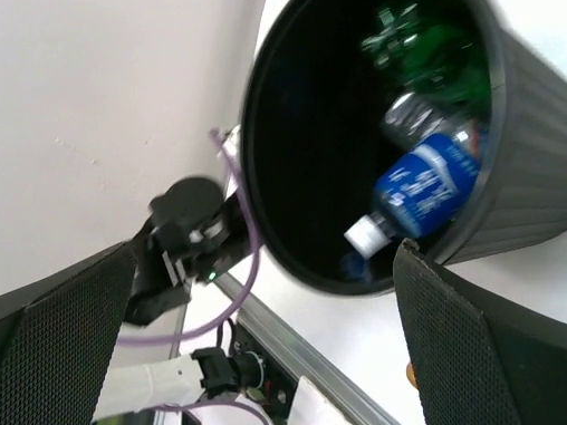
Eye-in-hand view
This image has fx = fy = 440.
### Would the green bottle @ 426,42 remain out ahead of the end effector after it moves 9 cm forward? (yes/no)
yes

### Tell me how much farther the gripper must advance to line up with the blue label @ 429,185.
Roughly 14.1 cm.

### is the green bottle @ 426,42 more right than the gripper fingers
(yes/no)
yes

